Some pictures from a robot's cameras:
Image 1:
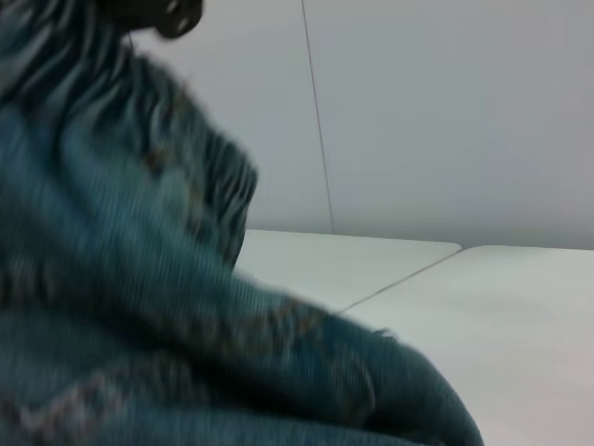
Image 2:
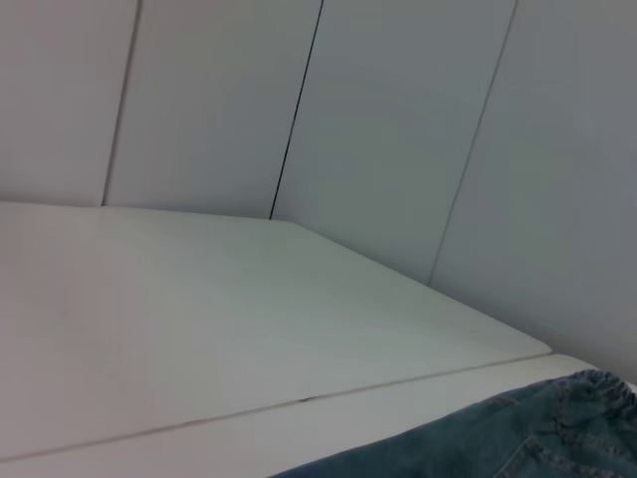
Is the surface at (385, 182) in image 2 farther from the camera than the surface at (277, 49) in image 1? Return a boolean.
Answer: True
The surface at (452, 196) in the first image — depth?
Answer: 80.0cm
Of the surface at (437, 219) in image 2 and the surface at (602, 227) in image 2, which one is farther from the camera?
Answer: The surface at (437, 219) in image 2
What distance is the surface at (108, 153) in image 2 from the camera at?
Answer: 94.5cm
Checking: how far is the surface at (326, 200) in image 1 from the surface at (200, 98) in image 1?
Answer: 29.8cm
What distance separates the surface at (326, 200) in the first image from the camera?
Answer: 93.8cm
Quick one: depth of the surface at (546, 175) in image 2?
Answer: 89.3cm
